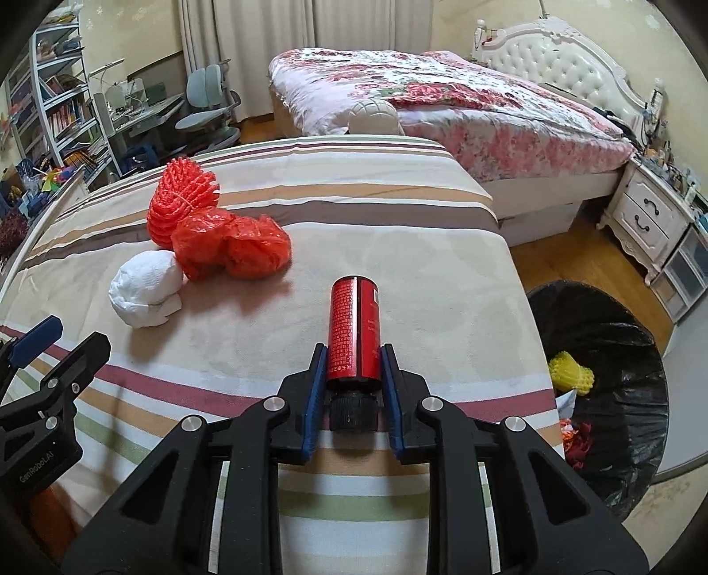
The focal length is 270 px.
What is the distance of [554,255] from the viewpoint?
1023 millimetres

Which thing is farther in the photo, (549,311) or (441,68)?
(441,68)

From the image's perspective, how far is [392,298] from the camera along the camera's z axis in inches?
5.82

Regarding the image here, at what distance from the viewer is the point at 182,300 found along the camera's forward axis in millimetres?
148

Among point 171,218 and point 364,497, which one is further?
point 171,218

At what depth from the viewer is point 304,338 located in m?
0.133

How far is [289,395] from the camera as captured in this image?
83 millimetres

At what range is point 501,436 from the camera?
0.061 m

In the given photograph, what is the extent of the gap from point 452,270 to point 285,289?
0.329 ft

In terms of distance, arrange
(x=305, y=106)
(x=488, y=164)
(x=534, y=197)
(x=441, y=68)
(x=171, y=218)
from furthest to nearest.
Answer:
(x=441, y=68) → (x=534, y=197) → (x=488, y=164) → (x=305, y=106) → (x=171, y=218)

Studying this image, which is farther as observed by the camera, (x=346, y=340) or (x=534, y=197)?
(x=534, y=197)

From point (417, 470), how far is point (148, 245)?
25.4cm

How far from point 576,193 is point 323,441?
4.409 feet

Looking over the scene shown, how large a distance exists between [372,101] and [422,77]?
0.430 meters

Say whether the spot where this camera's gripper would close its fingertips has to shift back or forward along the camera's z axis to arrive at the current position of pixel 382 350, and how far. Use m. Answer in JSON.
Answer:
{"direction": "back", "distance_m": 0.021}

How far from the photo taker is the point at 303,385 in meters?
0.088

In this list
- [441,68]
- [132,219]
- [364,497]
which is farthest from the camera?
[441,68]

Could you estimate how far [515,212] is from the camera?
80.8 centimetres

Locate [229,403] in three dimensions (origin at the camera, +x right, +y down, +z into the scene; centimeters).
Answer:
(-5.9, 5.5, 11.0)

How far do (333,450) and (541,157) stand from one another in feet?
3.026

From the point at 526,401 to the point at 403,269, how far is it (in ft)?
0.337

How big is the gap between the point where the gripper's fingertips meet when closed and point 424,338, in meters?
0.035

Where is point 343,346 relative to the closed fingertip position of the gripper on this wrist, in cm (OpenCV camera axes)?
(-0.6, -1.3, -2.3)

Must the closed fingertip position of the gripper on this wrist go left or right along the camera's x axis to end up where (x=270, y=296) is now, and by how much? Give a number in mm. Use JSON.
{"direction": "left", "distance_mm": 49}

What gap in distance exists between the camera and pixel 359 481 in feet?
0.295

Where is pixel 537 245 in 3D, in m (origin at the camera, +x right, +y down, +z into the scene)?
(0.855, -0.191, 1.065)

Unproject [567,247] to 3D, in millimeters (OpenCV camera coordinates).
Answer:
(1066, -191, 1056)
